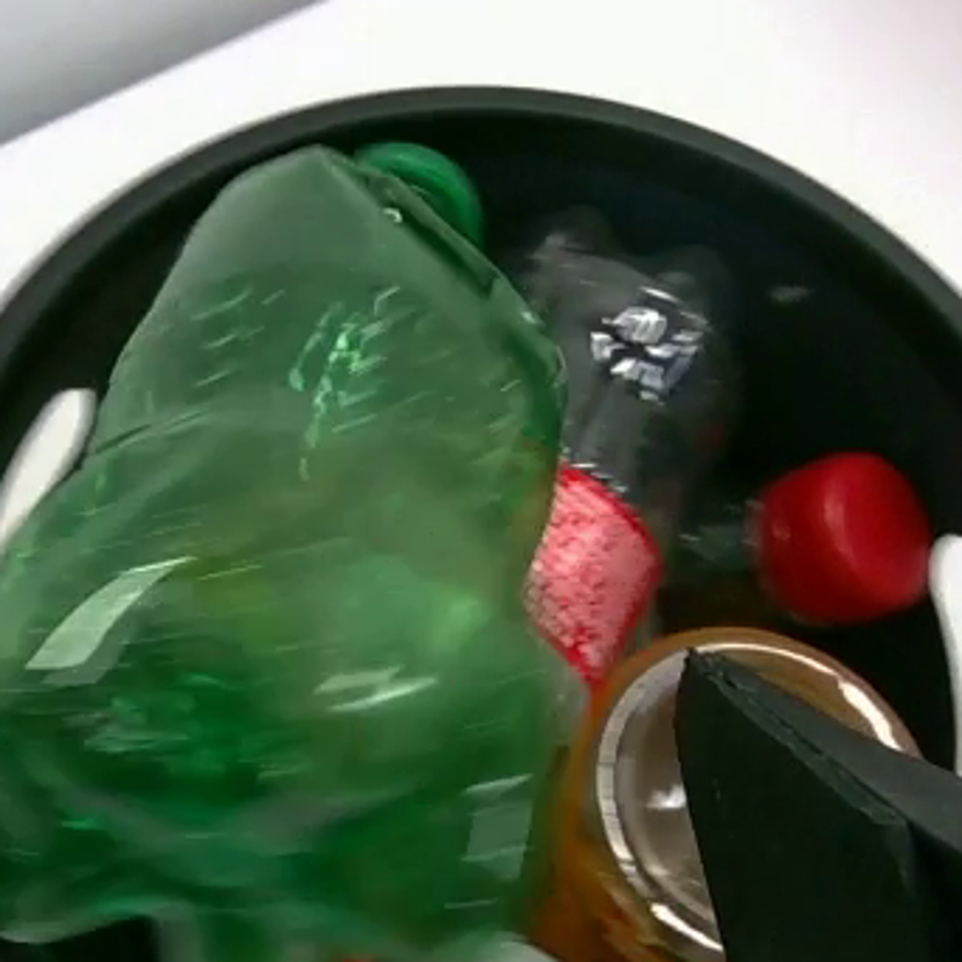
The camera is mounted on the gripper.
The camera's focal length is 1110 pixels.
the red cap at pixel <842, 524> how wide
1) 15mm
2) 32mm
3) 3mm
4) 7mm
2

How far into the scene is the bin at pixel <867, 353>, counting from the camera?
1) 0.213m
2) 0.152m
1

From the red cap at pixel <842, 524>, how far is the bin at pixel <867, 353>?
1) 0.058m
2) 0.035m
2

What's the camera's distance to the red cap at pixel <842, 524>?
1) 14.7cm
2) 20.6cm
2

